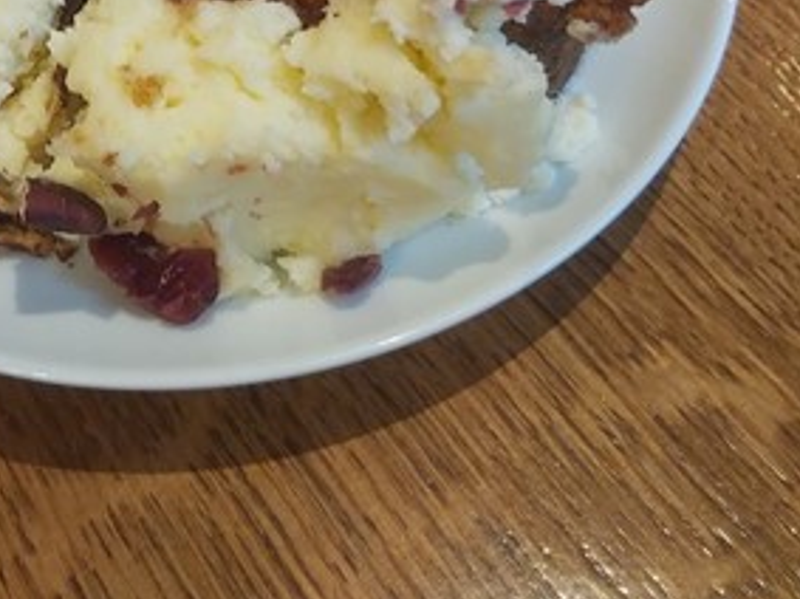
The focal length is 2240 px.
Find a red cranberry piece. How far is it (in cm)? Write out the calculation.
Position in the image: (159, 275)
Opposite edges: (89, 244), (216, 298)
Size in the image = √((216 − 89)² + (298 − 244)²) = 138 px
Physical size ≈ 2.0 cm
Depth = focal length × physical size / size in the image = 2240 × 2.0 / 138 = 32.5 cm
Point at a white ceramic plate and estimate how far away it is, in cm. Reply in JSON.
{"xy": [241, 334], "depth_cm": 32.5}
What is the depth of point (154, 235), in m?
0.330
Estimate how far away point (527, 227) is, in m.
0.330
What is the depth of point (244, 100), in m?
0.322
